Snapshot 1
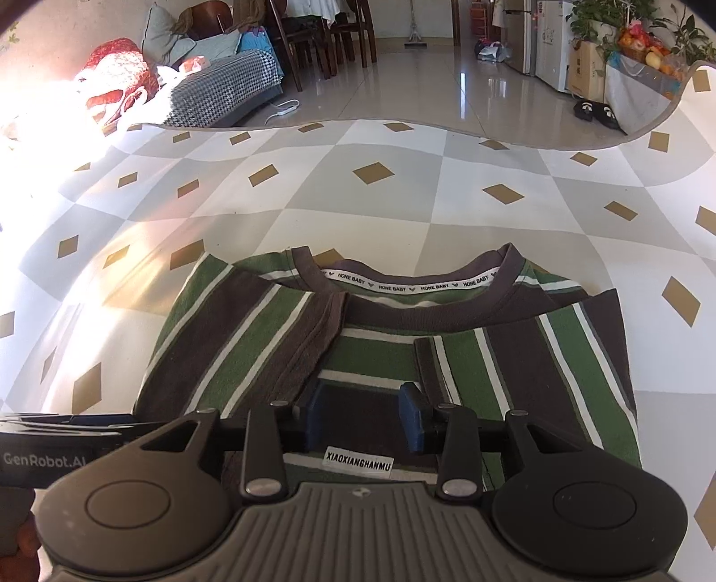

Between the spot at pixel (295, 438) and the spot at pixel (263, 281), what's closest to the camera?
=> the spot at pixel (295, 438)
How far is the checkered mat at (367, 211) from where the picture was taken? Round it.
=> 36cm
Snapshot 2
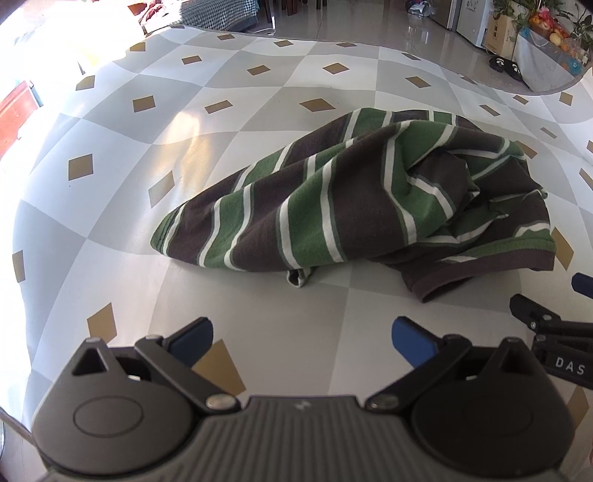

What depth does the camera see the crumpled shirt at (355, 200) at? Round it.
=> 17cm
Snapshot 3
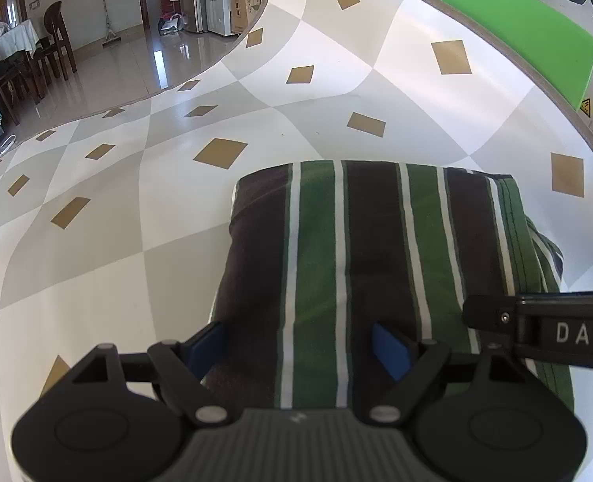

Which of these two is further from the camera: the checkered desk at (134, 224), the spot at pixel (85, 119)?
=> the spot at pixel (85, 119)
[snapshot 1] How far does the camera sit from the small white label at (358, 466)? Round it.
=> 17cm
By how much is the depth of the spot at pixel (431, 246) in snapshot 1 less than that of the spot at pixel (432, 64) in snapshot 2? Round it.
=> 22cm
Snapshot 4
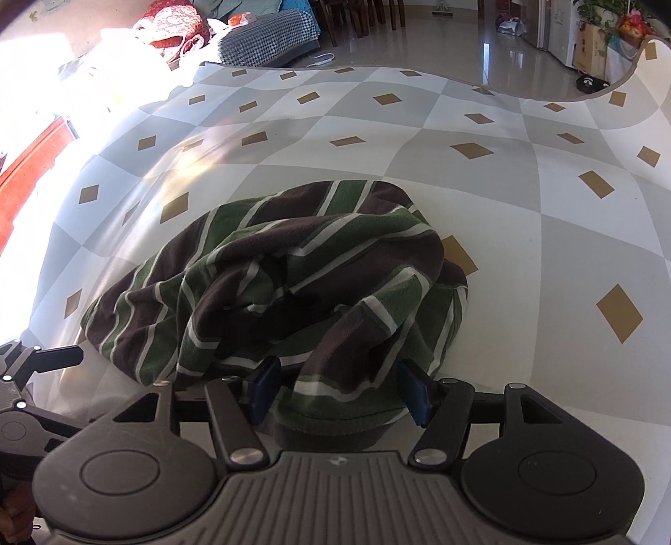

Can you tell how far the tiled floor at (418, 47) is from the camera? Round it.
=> 171cm
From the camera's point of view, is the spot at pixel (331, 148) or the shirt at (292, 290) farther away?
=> the spot at pixel (331, 148)
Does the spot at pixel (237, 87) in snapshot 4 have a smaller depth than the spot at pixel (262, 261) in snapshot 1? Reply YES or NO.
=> NO
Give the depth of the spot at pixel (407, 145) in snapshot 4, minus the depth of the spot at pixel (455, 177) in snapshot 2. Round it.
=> 19cm
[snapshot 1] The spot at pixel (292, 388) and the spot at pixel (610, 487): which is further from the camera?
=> the spot at pixel (292, 388)
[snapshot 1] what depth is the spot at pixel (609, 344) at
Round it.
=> 18cm
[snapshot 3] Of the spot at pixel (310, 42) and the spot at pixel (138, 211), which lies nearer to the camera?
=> the spot at pixel (138, 211)
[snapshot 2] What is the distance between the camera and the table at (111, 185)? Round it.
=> 33cm
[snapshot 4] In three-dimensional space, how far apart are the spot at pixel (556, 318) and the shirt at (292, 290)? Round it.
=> 20cm
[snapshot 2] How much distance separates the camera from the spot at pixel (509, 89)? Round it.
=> 109cm
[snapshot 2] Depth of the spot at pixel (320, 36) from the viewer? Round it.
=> 150cm
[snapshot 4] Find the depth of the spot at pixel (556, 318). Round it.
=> 20cm
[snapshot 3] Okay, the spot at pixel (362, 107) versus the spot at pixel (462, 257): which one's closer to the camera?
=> the spot at pixel (462, 257)
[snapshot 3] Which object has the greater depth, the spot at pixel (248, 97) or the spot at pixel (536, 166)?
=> the spot at pixel (248, 97)
